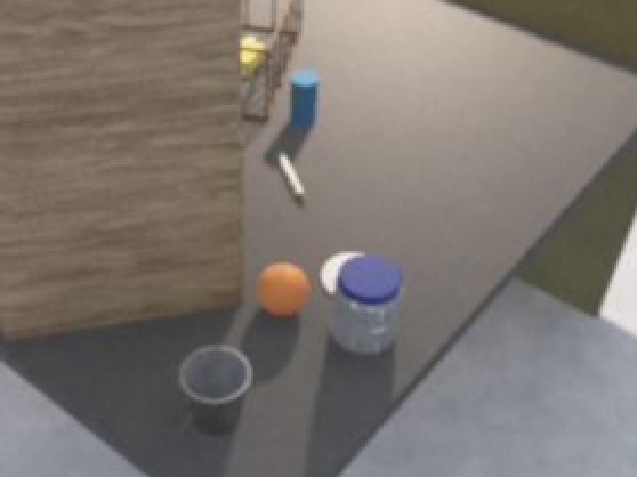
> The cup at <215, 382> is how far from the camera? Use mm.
1074mm
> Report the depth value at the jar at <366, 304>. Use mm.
1091mm
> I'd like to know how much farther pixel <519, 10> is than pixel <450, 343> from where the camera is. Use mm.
581mm
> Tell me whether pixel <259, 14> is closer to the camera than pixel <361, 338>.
no
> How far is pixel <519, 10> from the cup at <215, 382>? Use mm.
1056mm
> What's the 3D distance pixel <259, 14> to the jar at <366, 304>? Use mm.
857mm
